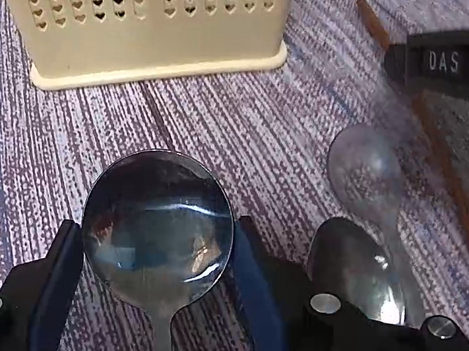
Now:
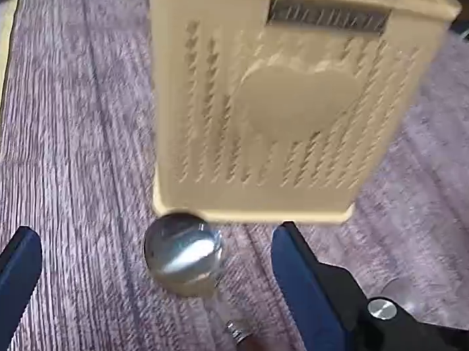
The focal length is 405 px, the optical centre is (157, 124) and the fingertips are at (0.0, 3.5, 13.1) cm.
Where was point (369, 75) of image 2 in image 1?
out of view
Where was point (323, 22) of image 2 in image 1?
out of view
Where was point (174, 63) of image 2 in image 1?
out of view
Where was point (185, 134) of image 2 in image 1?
out of view
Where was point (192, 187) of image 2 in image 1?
[61, 38]
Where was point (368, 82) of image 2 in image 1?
out of view
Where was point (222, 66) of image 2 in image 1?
out of view
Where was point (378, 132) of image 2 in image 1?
out of view
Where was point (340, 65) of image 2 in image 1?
out of view
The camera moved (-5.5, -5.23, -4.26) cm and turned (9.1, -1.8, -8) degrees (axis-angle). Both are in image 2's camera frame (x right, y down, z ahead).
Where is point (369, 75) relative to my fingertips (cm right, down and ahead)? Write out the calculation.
Same point in image 1: out of view, so can't triangulate
Depth by eye ≈ 16.5 cm
Right of the camera ≈ 9.6 cm
Down from the camera ≈ -2.2 cm
From the fingertips = (right, down, depth) - fingertips = (9.6, -2.2, 16.5) - (0.0, 3.5, 13.1) = (9.6, -5.7, 3.4) cm
Between the fingers? no
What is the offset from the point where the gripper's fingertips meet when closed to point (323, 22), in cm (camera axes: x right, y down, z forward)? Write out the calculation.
Same point in image 1: out of view, so can't triangulate
Depth by eye ≈ 14.9 cm
Right of the camera ≈ 6.6 cm
Down from the camera ≈ -4.1 cm
From the fingertips = (right, down, depth) - fingertips = (6.6, -4.1, 14.9) - (0.0, 3.5, 13.1) = (6.6, -7.6, 1.8) cm
Between the fingers? no
